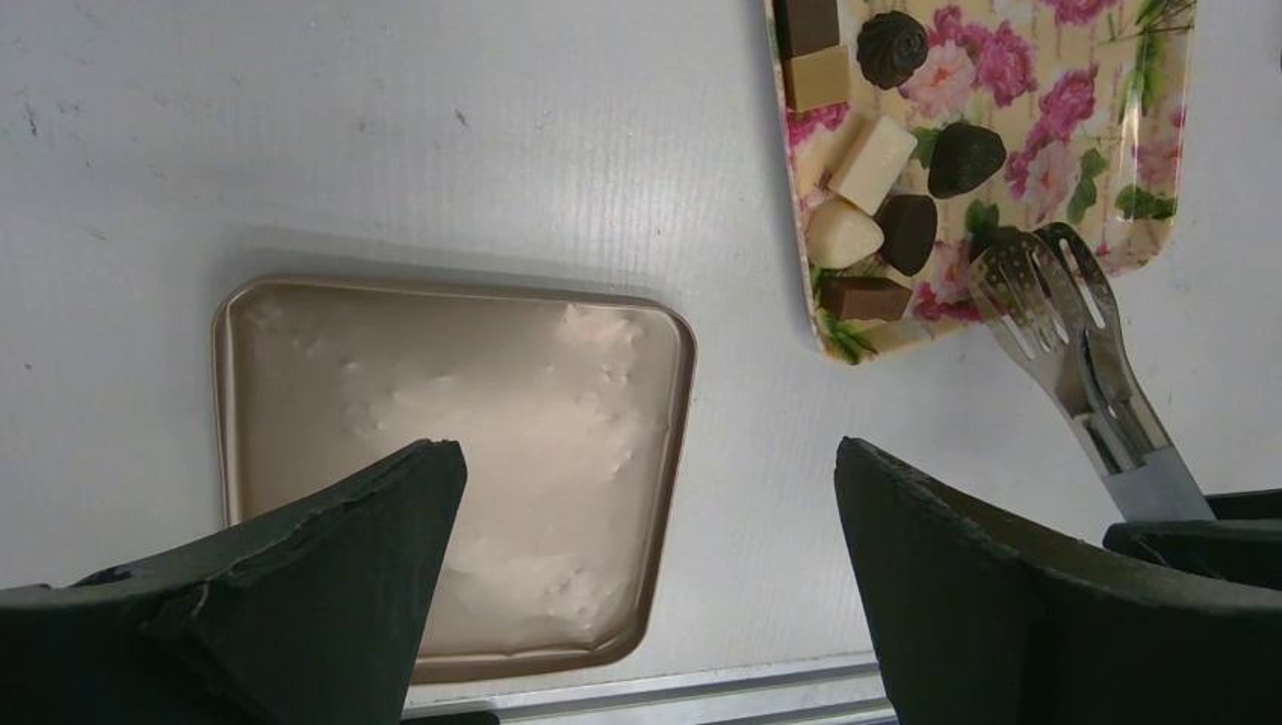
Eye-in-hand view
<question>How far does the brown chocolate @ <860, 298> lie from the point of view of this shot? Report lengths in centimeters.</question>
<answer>About 29.0 centimeters.</answer>
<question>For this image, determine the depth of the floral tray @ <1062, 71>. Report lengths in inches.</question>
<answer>It's 11.9 inches away.</answer>
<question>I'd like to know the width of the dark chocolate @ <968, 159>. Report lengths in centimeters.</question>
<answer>My estimate is 2.8 centimeters.</answer>
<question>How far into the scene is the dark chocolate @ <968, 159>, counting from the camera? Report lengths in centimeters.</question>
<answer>28.6 centimeters from the camera.</answer>
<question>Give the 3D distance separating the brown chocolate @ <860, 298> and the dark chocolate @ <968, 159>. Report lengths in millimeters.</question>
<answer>roughly 77 millimeters</answer>
